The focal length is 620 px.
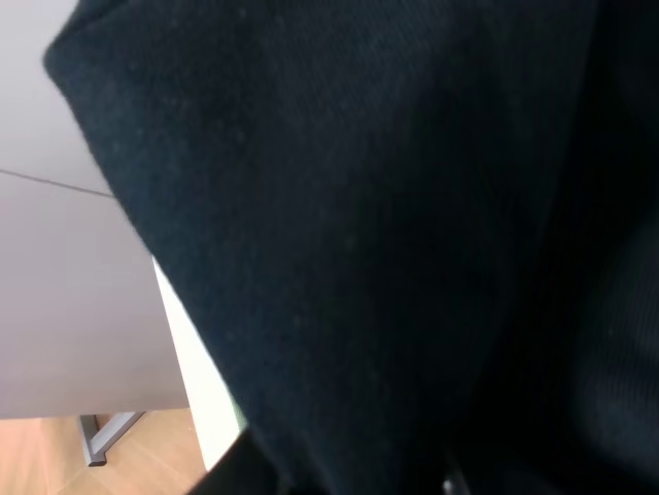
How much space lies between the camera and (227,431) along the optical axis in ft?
0.91

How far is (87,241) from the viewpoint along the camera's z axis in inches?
18.93

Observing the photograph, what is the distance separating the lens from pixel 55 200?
42.3cm

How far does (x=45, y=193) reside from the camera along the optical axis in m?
0.41

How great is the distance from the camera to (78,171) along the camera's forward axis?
40.6 centimetres

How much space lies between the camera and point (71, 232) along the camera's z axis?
0.46 meters

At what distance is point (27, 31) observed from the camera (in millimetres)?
296
